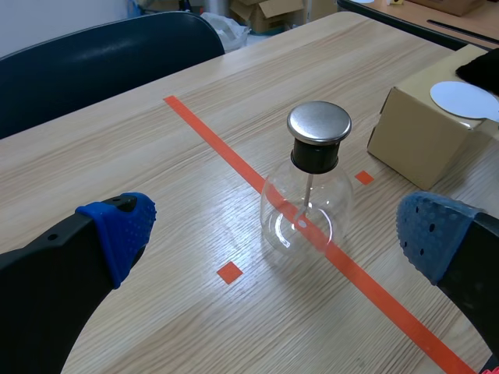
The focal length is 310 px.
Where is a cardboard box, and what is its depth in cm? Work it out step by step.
Position in the image: (418, 138)
Edge pixels: (408, 77), (464, 150)
Apparent size = sqrt((464 - 408)^2 + (150 - 77)^2) = 92 px
Physical size: about 10.5 cm
Distance = focal length * physical size / apparent size = 310 * 10.5 / 92 = 35.4 cm
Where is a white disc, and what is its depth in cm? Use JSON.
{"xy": [463, 99], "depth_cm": 33.5}
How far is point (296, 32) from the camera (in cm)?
66.9
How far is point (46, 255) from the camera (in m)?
0.069
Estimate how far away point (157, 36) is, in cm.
55.8
